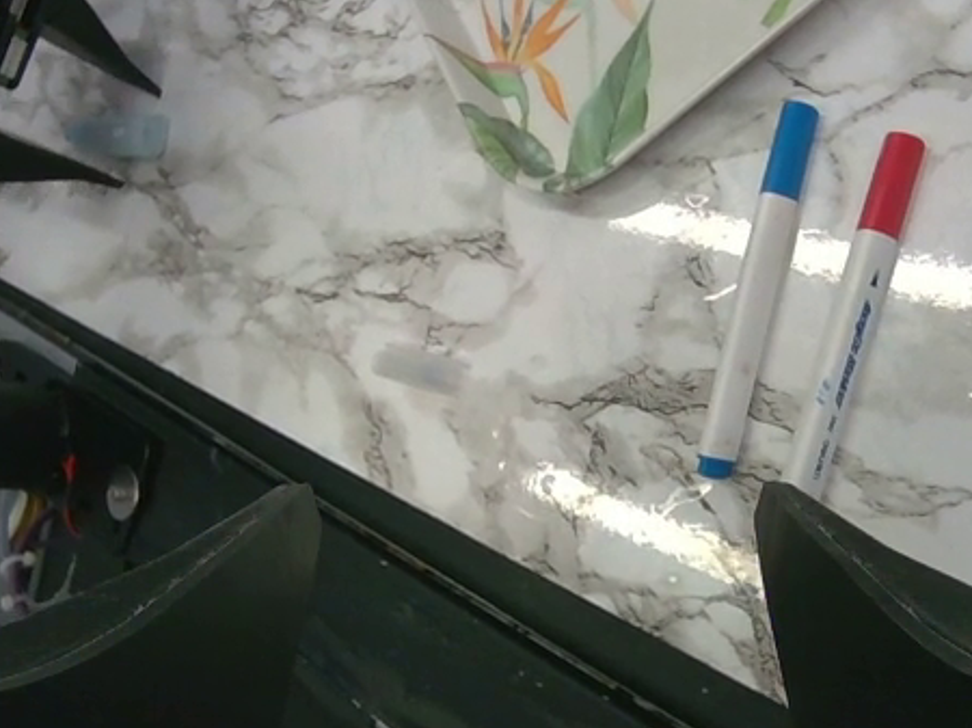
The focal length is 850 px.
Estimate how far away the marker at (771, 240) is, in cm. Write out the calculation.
Physical size ≈ 12.1 cm
Edges: (711, 476), (807, 103)
Apparent size = √((807 − 711)² + (476 − 103)²) = 385 px
Depth = focal length × physical size / apparent size = 850 × 12.1 / 385 = 26.7 cm
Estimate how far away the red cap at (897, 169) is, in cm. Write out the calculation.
Physical size ≈ 2.9 cm
Edges: (879, 231), (908, 134)
Apparent size = √((908 − 879)² + (231 − 134)²) = 101 px
Depth = focal length × physical size / apparent size = 850 × 2.9 / 101 = 24.4 cm
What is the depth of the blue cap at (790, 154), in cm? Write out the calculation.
Physical size ≈ 3.0 cm
Edges: (780, 195), (803, 103)
Apparent size = √((803 − 780)² + (195 − 103)²) = 95 px
Depth = focal length × physical size / apparent size = 850 × 3.0 / 95 = 26.8 cm
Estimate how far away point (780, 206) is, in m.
0.267
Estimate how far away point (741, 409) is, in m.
0.272
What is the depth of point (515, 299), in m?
0.332
